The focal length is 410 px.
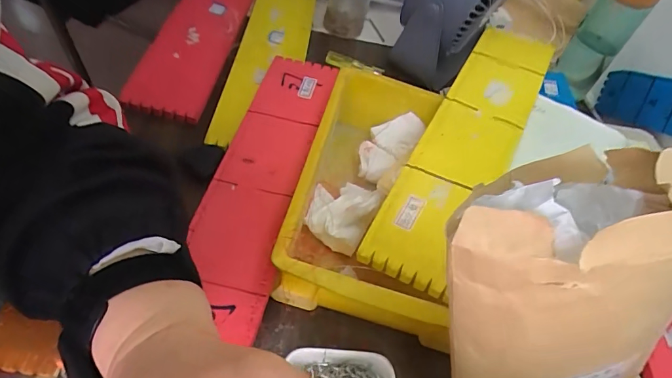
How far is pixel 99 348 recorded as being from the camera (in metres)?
0.214

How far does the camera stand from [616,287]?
170 mm

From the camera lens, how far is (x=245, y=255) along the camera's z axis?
336mm

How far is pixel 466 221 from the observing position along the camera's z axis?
0.590ft

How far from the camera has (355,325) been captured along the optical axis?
35.4 centimetres

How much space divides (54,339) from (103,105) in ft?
0.567

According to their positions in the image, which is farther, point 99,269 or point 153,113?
point 153,113

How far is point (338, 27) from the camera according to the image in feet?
1.899

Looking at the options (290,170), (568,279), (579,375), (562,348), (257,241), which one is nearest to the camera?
(568,279)

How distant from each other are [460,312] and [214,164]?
275 millimetres

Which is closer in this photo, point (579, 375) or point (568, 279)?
point (568, 279)

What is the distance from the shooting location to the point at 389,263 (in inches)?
12.07

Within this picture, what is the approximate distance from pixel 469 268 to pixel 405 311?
4.50 inches

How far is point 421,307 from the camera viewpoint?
291mm

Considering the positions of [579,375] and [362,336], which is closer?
[579,375]

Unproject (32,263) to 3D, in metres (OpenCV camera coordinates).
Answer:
(-0.181, 0.045, 0.245)

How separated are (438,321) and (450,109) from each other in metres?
0.208

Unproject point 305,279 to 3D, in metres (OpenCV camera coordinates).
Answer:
(-0.021, 0.063, 0.289)

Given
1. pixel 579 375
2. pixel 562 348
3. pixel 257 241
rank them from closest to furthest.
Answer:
1. pixel 562 348
2. pixel 579 375
3. pixel 257 241

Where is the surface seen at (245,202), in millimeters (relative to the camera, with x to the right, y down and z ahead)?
(-81, 12, 369)

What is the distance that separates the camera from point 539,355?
0.203 metres

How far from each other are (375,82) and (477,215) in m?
0.278

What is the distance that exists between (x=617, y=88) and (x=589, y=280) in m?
0.523
